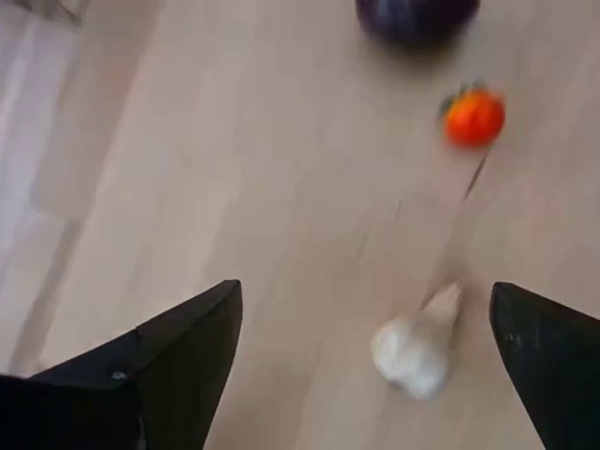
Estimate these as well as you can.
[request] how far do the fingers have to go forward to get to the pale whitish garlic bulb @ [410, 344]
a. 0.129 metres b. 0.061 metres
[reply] a
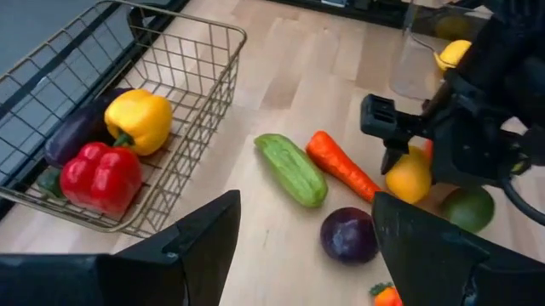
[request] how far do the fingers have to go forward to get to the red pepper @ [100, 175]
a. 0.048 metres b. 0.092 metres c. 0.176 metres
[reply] c
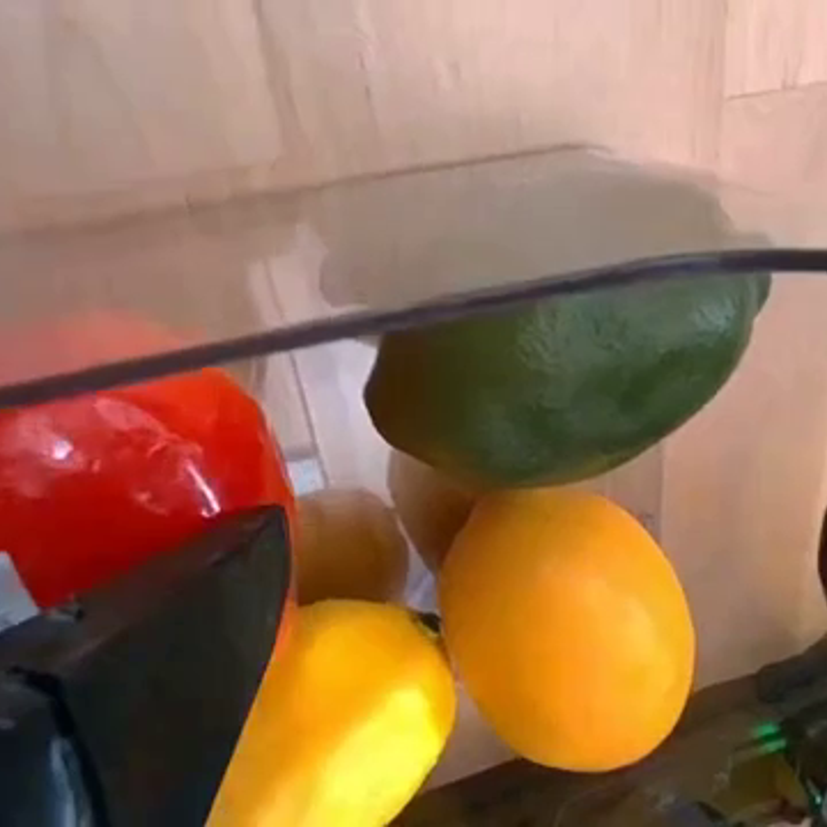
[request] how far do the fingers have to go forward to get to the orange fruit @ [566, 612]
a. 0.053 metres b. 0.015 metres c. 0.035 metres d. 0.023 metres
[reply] c
